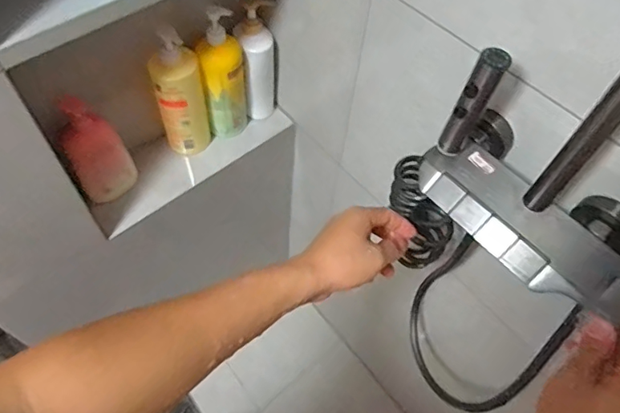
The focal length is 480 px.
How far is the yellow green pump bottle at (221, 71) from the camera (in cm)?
86.4
